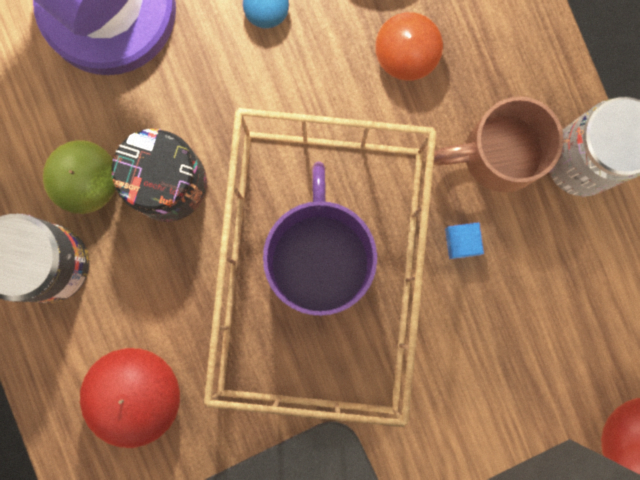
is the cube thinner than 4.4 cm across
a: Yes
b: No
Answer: a
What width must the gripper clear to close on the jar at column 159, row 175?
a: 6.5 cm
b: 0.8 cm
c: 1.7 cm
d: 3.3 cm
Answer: a
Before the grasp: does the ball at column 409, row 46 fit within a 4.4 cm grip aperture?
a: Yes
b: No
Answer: b
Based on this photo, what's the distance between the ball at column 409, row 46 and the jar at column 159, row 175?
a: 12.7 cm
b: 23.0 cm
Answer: b
